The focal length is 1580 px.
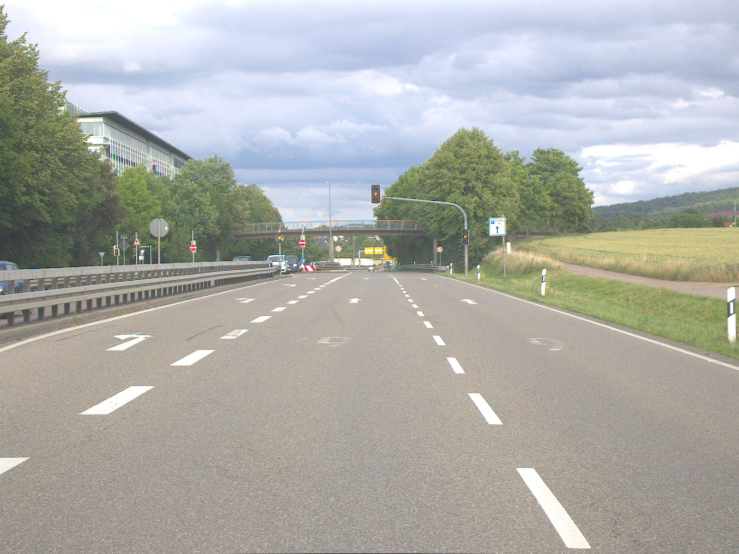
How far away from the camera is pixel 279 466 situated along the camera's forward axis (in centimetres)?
1110

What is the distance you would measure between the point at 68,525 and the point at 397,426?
5.31 metres

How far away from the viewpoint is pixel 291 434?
43.1 feet

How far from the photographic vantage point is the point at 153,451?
1190 cm

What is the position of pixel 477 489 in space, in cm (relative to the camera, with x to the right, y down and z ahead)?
(69, 135, 1014)

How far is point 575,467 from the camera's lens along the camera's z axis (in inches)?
441

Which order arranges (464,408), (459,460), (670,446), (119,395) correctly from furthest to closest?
(119,395) → (464,408) → (670,446) → (459,460)

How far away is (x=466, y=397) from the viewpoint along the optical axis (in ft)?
54.8

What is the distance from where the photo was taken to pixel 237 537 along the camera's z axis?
27.4 ft

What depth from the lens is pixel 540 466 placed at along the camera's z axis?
11224 millimetres

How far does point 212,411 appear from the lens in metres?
15.0

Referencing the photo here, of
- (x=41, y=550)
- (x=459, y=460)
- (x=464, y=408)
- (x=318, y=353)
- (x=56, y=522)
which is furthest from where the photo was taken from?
(x=318, y=353)

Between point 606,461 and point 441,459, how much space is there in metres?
1.19

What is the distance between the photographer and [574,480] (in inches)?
419

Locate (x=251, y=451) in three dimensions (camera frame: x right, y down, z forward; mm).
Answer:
(-895, 1310, 11947)

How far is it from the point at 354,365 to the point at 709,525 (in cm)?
1202

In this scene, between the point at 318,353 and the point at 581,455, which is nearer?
the point at 581,455

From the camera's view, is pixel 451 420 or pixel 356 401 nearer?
pixel 451 420

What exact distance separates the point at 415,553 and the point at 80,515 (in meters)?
2.18

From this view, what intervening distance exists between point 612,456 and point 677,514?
2.60 metres

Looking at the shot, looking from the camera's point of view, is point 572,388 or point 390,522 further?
point 572,388

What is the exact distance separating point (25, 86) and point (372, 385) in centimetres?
6131

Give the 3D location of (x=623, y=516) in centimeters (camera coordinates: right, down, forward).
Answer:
(146, 137, 913)
